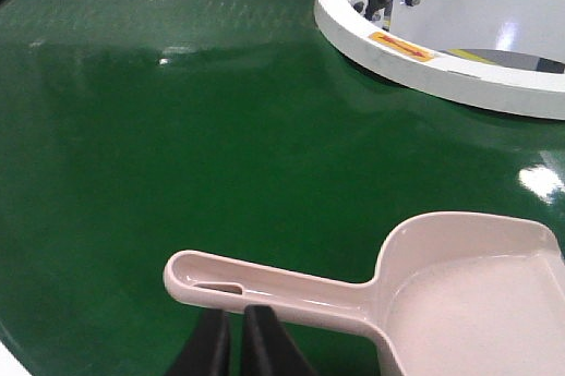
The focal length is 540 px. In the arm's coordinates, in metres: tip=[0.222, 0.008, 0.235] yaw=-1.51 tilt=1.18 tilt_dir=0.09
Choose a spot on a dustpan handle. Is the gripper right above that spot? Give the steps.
Dustpan handle: pixel (199, 278)
Spot straight below the gripper: (237, 341)
Gap right in the image ≈ -0.026 m
Gap up in the image ≈ 0.123 m
Image right, in the arm's axes = (cos(yaw), sin(yaw)) = (cos(-1.51), sin(-1.51)) = (0.061, -0.998)
Image up, in the arm's axes = (-sin(yaw), cos(yaw)) = (0.998, 0.061)
Move = gap right × image right + gap up × image up = -0.026 × (0.061, -0.998) + 0.123 × (0.998, 0.061) = (0.121, 0.033) m
Goal = tip + move = (0.222, 0.008) + (0.121, 0.033) = (0.343, 0.041) m
Length of the move = √(0.121² + 0.033²) = 0.125 m
Lined up (within 0.02 m)? 0.125 ≥ 0.02, so no
